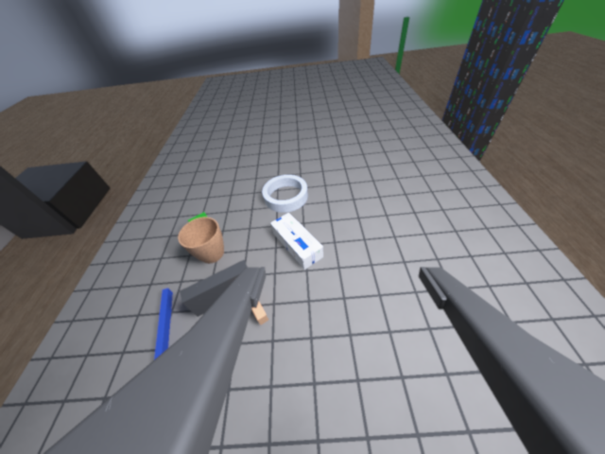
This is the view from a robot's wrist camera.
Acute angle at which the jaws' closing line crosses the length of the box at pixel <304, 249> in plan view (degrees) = 53
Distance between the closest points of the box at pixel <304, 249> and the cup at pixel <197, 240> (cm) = 9
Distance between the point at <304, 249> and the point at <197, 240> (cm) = 20
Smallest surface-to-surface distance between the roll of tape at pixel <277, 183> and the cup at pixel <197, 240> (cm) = 12
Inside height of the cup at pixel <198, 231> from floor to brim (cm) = 6
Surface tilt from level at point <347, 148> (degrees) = 0
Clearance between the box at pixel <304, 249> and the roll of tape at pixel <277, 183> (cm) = 3
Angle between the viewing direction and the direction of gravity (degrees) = 42
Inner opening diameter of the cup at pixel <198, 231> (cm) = 6
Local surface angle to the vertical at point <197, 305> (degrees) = 0
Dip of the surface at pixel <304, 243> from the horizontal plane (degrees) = 0
